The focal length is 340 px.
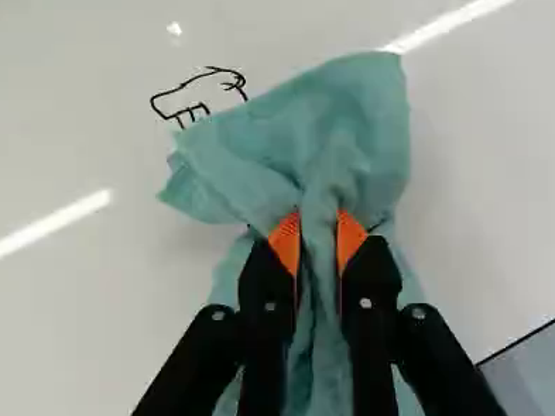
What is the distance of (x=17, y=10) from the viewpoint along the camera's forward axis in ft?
0.97

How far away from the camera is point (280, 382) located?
107mm

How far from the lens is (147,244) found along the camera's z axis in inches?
9.99

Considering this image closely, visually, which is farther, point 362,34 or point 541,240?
point 362,34

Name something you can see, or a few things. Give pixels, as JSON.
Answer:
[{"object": "towel", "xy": [339, 134]}]

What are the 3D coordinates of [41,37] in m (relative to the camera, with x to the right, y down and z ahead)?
(-0.199, -0.145, 0.289)

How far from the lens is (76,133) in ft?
0.90

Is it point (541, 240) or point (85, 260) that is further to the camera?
point (85, 260)

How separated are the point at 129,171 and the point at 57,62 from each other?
11.9 cm

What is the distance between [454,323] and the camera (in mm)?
211

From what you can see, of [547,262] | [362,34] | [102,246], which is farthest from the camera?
[102,246]

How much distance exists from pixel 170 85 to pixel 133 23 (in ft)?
0.22

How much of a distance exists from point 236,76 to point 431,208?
0.568 ft

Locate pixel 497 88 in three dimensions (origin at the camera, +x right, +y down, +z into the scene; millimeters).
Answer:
(157, -86, 218)

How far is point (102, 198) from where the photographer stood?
0.26 meters

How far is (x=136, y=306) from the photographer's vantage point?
0.25 metres

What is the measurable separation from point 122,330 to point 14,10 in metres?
0.29

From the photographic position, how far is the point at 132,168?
262 mm
